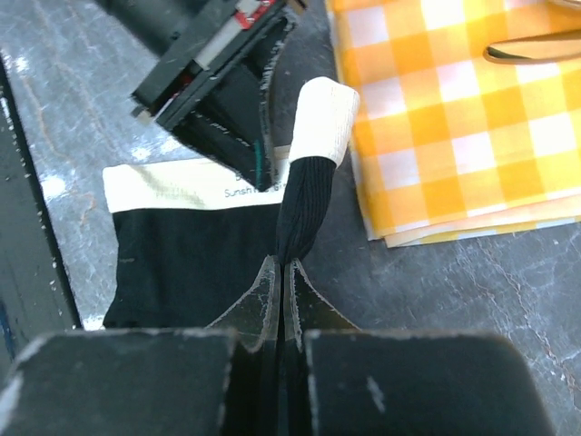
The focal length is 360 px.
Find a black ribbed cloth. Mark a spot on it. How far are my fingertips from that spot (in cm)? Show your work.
Where the fingertips would meet: at (284, 268), depth ≈ 14.9 cm
Black ribbed cloth: at (310, 183), depth ≈ 13.6 cm
Forward = object depth − fingertip depth = 13.6 − 14.9 = -1.3 cm
Right of the fingertips ≈ 1.0 cm
Down from the fingertips ≈ -3.4 cm
Straight-line distance = √(forward² + right² + down²) = √((-1.3)² + 1.0² + (-3.4)²) = 3.8 cm
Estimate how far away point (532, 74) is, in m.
0.238
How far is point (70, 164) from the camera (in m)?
0.283
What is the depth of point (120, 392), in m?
0.031
